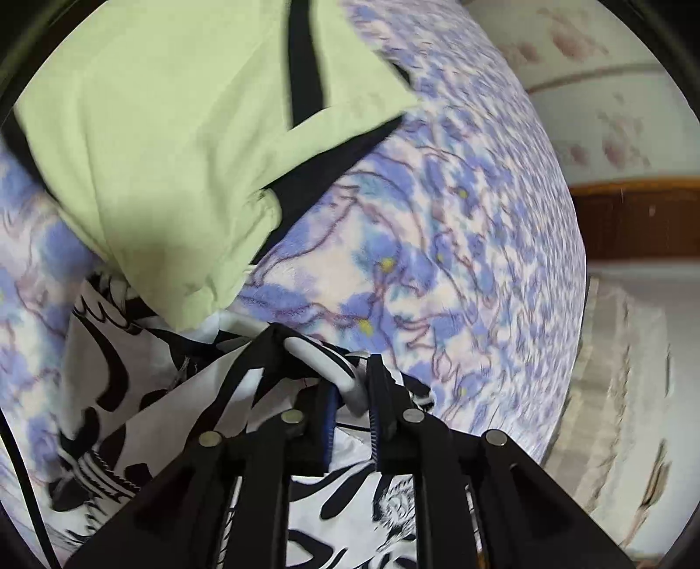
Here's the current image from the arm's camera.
Question: What's the z-distance of the spot at pixel x=215, y=113 from the camera? [mm] No need to be exact.
Answer: The spot at pixel x=215, y=113 sits about 111 mm away.

Question: For this image, determine the depth of the spot at pixel x=475, y=317. [mm] No need to be exact.
Answer: Maybe 317 mm.

Question: How far apart are the spot at pixel x=544, y=267 and the spot at pixel x=205, y=304 in real space, point to point? [mm] No need to be exact.
Answer: About 666 mm.

Question: Is the spot at pixel x=205, y=304 nearer to the camera than the spot at pixel x=357, y=114, or the other way round?
Answer: Should be the spot at pixel x=205, y=304.

